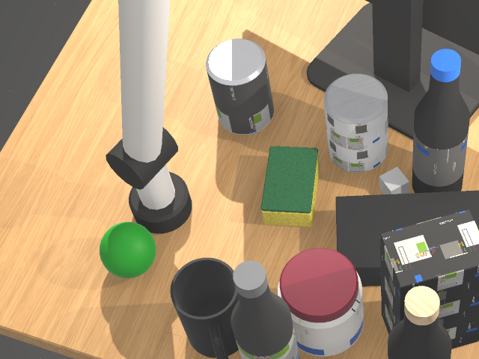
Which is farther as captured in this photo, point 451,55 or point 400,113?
point 400,113

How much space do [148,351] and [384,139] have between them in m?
0.375

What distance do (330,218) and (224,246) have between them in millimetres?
133

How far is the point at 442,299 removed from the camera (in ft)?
3.083

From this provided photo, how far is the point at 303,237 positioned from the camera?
1.151 metres

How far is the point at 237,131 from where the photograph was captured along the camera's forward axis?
48.70 inches

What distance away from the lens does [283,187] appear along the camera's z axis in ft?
3.766

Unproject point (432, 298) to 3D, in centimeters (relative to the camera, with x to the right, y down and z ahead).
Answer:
(16.8, 10.4, 83.4)

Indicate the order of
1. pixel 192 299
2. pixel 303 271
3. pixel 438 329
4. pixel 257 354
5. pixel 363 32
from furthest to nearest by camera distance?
pixel 363 32 > pixel 192 299 > pixel 303 271 > pixel 257 354 > pixel 438 329

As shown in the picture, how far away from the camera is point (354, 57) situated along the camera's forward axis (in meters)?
1.279

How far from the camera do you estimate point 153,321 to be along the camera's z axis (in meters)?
1.115

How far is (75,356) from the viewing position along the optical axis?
3.688 ft

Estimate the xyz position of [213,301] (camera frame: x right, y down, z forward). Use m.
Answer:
(-0.030, 0.142, 1.115)

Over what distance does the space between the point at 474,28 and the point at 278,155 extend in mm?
274

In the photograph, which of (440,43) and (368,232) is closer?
(368,232)

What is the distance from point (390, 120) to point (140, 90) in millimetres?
416

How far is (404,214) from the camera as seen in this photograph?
3.598ft
